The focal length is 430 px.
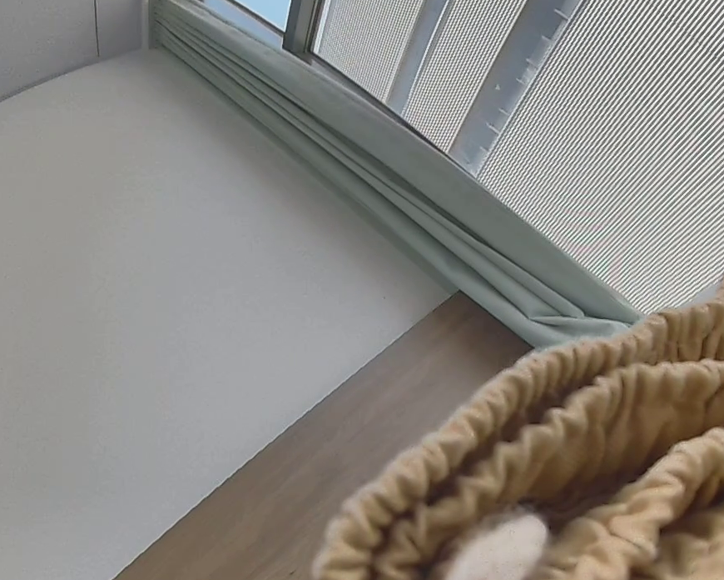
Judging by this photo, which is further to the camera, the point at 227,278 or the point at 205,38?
the point at 205,38

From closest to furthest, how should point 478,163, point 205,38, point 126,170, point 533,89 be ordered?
point 533,89 → point 478,163 → point 126,170 → point 205,38

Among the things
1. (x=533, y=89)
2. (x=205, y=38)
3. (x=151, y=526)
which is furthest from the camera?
(x=205, y=38)

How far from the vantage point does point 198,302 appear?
123.9 cm

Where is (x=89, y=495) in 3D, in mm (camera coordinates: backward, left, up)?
(-845, 642, -430)

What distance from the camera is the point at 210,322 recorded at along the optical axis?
1205 mm

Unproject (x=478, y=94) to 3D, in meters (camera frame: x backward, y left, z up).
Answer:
(-1.220, -0.324, 0.583)

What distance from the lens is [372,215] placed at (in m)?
1.503

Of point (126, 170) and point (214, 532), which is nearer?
point (214, 532)

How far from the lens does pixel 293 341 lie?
47.64 inches

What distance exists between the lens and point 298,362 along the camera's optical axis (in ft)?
3.839

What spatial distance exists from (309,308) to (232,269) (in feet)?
0.896

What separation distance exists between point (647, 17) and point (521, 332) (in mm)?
878

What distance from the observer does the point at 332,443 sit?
1.014m

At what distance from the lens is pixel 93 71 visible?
194.0 cm

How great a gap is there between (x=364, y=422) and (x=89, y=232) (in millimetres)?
1077

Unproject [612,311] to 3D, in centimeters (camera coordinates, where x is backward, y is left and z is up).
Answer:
(-106.0, -67.7, -3.8)

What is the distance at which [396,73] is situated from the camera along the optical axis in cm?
141.3

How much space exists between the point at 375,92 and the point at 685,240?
3.632 ft

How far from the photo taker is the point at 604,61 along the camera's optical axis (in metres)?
0.919

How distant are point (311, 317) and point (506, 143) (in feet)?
2.468

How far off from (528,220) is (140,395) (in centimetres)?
116.6
